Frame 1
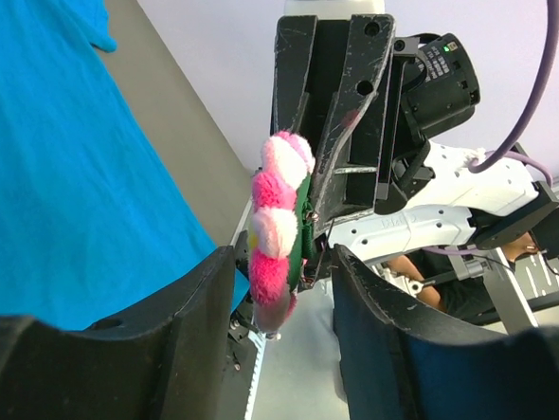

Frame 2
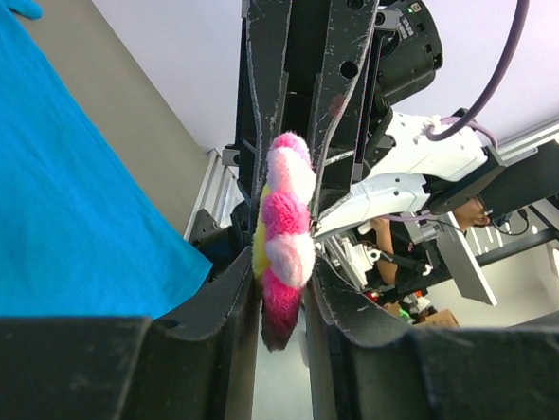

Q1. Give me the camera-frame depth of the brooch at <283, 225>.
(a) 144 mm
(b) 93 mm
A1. b

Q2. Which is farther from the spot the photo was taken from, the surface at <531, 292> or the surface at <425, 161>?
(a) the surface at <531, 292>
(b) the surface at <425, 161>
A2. a

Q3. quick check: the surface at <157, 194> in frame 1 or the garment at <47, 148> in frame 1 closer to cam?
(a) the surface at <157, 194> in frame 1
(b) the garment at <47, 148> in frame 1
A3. b

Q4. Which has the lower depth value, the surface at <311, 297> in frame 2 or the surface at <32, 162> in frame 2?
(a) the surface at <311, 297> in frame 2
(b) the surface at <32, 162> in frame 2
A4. a

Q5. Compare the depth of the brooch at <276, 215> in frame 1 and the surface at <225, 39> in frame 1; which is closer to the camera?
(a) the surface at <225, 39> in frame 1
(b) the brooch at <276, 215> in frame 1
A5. b

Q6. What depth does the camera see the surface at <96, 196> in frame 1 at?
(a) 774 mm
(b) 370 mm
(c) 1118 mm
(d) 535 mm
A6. b

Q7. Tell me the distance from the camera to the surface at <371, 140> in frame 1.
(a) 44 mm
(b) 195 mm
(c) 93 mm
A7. b

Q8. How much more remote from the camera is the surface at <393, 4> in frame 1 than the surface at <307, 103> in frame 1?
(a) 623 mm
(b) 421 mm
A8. b

